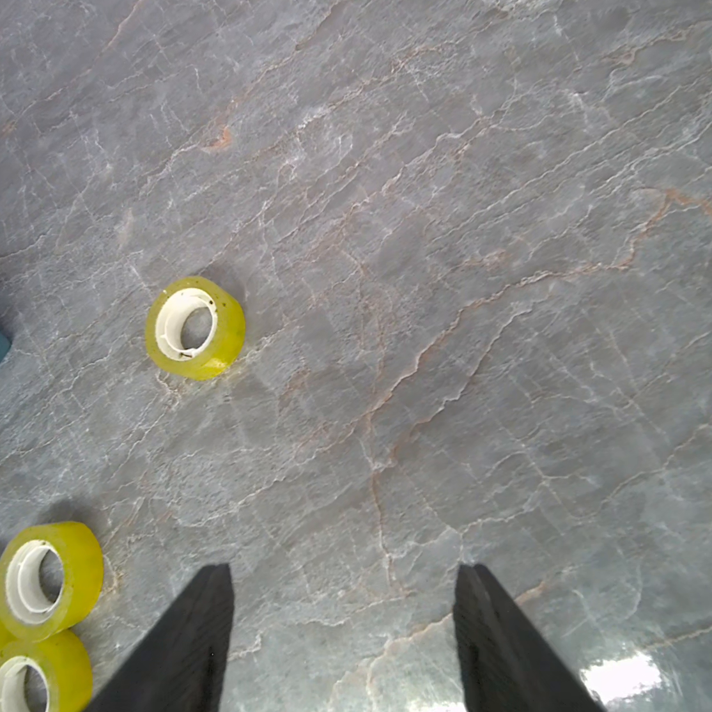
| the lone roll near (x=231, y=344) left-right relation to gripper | left |
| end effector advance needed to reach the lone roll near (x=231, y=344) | 0.135m |
